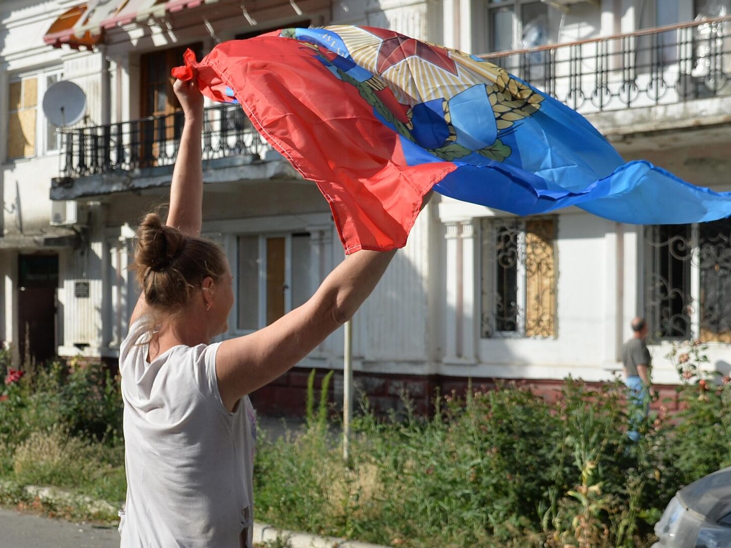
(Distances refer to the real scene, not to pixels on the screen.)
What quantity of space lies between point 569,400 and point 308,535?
227cm

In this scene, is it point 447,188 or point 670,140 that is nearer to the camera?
point 447,188

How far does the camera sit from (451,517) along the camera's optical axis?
707 centimetres

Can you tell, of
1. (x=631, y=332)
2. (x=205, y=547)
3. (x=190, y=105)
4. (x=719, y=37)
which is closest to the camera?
(x=205, y=547)

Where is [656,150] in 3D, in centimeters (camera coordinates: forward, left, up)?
(1326, -396, 168)

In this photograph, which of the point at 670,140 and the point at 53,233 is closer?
the point at 670,140

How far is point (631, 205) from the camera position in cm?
371

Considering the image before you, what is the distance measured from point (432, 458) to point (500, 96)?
426 centimetres

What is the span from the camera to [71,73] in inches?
820

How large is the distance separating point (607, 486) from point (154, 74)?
15394 millimetres

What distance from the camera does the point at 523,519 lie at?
6.60 m

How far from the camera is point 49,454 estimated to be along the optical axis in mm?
10308

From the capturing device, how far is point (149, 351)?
8.69 feet

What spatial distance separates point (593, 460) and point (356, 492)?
2138 mm

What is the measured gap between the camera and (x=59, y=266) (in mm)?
21463

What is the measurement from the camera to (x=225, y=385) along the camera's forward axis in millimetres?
2370

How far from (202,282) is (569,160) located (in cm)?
183

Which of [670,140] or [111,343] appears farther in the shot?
[111,343]

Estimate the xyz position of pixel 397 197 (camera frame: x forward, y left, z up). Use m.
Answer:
(2.50, -0.08, 0.20)

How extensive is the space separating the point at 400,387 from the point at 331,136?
42.0 feet

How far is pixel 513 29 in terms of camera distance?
14.7 m

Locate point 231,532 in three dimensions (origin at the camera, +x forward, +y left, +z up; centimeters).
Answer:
(250, 34, -65)

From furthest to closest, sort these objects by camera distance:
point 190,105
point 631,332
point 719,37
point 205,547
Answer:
point 631,332 → point 719,37 → point 190,105 → point 205,547
